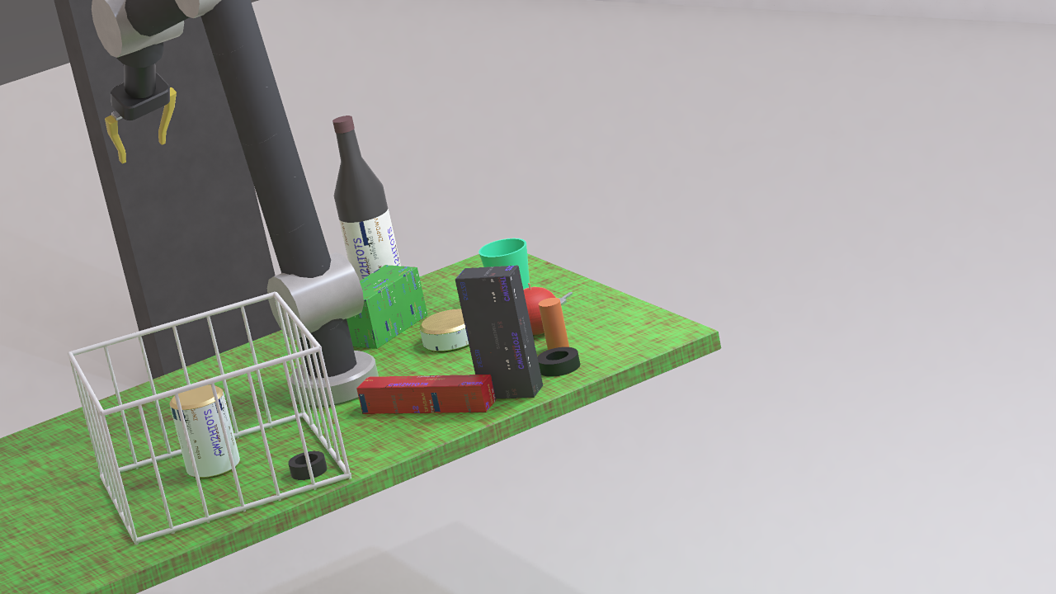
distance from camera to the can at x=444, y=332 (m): 4.21
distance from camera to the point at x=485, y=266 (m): 4.31
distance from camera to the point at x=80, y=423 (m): 4.24
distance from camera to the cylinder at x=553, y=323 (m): 4.12
